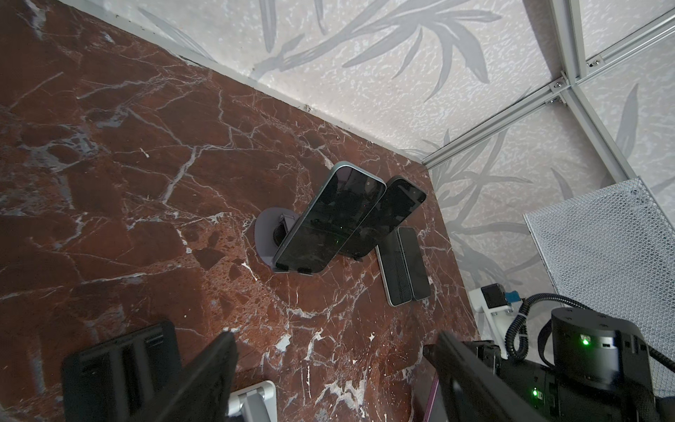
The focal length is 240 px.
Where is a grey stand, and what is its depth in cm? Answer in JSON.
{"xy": [275, 216], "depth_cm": 33.9}
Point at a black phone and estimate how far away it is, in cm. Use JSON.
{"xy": [411, 252], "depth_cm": 52.5}
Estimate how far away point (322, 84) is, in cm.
47.2
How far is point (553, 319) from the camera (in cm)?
28.1
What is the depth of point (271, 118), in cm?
40.1
